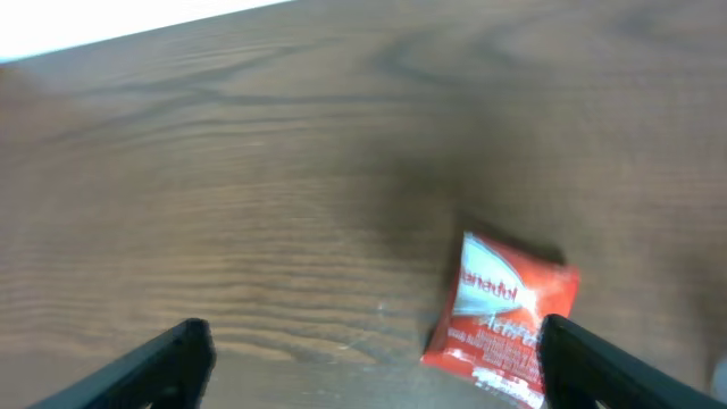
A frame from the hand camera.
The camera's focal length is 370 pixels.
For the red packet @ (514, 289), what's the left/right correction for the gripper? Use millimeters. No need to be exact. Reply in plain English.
For the red packet @ (514, 289): 86 mm to the right.
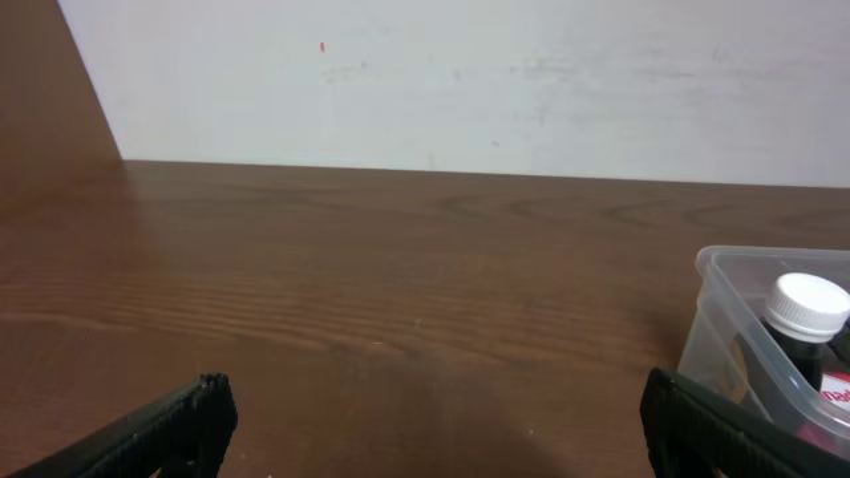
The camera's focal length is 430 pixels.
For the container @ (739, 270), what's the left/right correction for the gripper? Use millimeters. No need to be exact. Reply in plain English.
For the container @ (739, 270): 192 mm to the right.
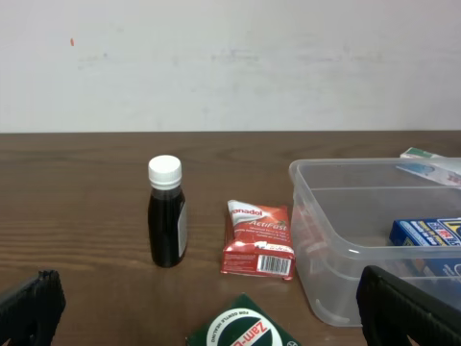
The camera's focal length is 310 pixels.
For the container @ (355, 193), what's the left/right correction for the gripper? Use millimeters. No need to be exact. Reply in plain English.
For the container @ (355, 193): 155 mm to the right.
